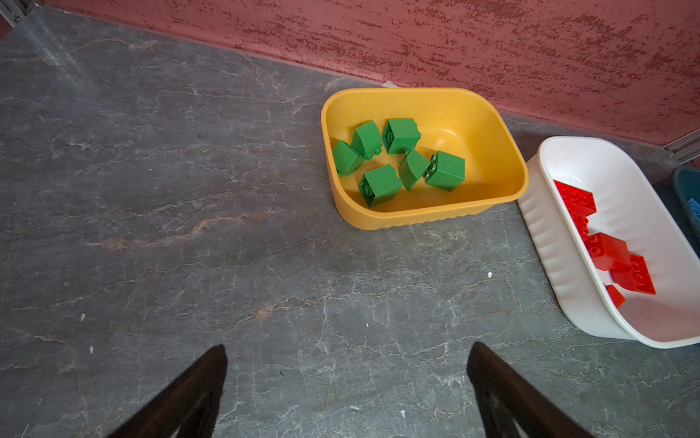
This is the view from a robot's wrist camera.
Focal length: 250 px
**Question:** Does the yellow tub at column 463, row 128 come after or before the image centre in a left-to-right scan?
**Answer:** After.

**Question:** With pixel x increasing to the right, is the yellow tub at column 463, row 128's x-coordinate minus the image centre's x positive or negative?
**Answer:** Positive.

